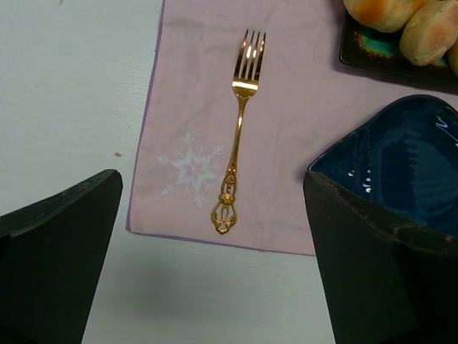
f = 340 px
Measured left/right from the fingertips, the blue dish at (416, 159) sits 20.2 centimetres right.
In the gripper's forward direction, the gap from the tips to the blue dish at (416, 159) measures 12.1 centimetres.
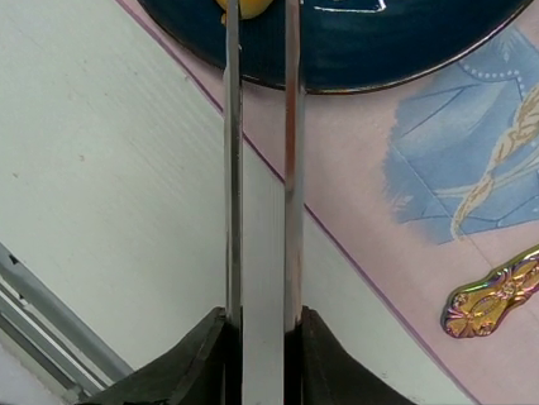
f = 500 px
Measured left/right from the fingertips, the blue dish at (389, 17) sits 4.2 centimetres right.
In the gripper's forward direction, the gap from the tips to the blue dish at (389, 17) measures 9.6 centimetres.
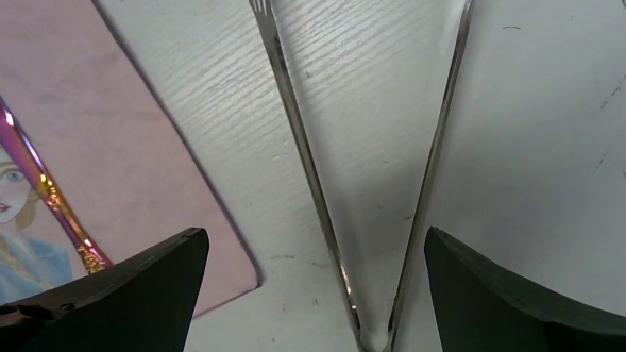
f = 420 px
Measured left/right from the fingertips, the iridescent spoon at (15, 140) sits 20.1 centimetres left.
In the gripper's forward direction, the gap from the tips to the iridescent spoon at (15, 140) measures 11.2 centimetres.
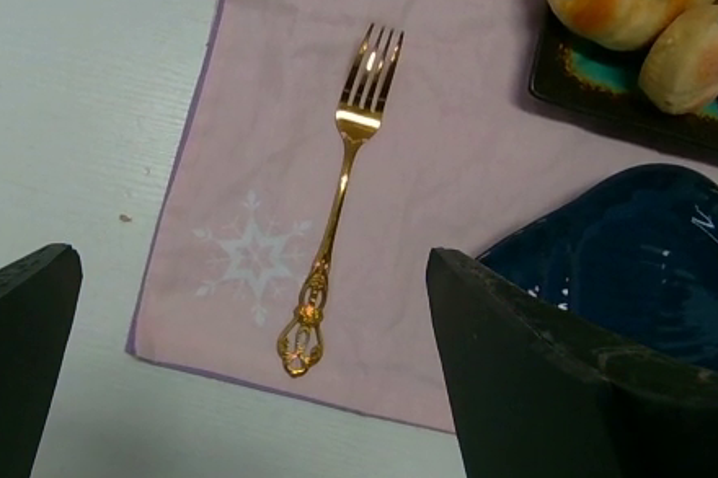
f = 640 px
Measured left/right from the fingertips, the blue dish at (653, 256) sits 22.1 centimetres right.
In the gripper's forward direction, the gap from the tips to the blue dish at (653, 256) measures 12.0 centimetres.
